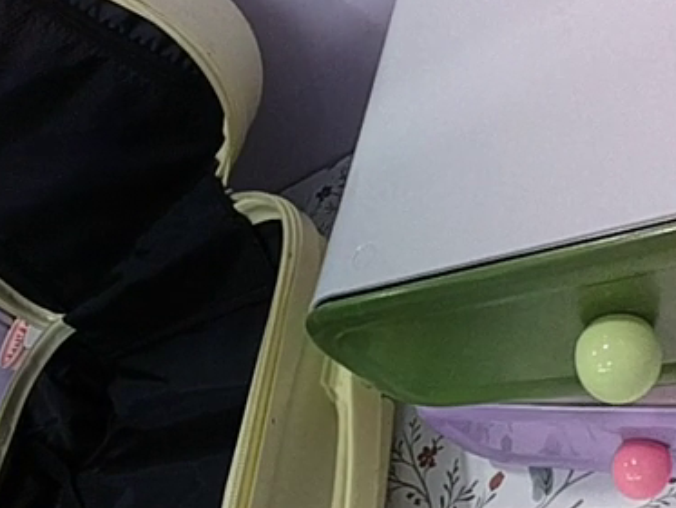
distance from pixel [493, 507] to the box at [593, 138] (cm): 19.5
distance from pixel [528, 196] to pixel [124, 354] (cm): 45.1
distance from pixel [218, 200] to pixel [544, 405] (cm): 25.3
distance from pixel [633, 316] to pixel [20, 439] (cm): 55.8
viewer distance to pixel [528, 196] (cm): 15.9
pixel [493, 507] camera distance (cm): 27.6
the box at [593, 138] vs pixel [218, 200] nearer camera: box at [593, 138]
